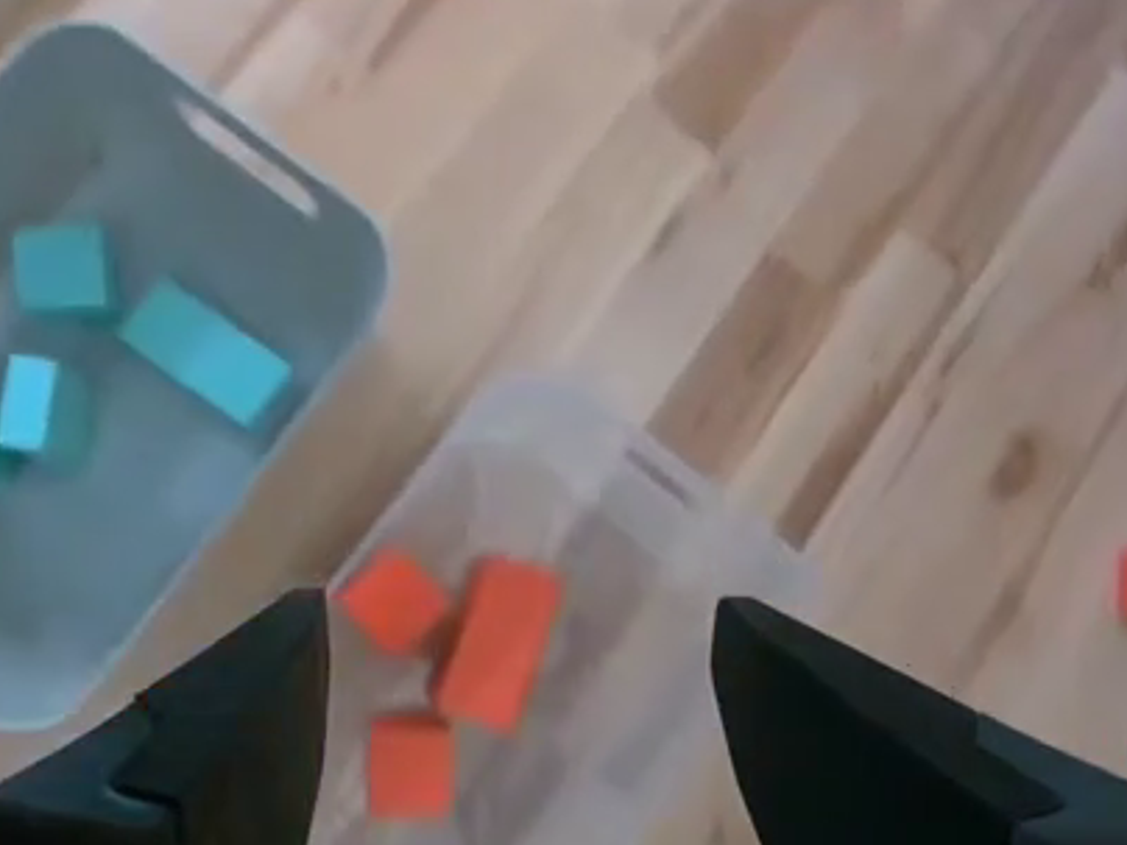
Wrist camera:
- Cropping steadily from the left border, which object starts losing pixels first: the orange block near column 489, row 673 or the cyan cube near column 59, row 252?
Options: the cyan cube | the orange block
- the cyan cube
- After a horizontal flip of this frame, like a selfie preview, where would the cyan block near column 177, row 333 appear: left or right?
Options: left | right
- right
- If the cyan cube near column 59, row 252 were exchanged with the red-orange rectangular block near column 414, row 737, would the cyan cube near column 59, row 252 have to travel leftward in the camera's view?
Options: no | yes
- no
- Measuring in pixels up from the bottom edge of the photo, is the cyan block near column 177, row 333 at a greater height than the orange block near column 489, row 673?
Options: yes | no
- yes
